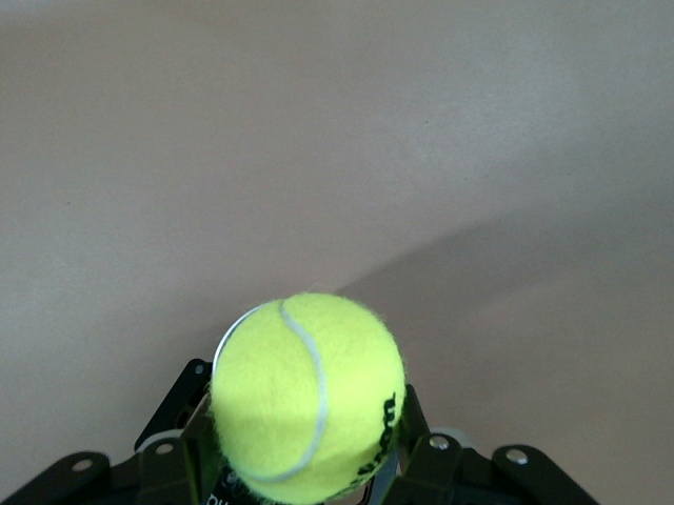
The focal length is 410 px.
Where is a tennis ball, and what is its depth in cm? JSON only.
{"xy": [308, 383], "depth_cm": 12.2}
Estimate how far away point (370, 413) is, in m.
0.123
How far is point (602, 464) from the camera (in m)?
0.402
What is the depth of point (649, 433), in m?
0.402
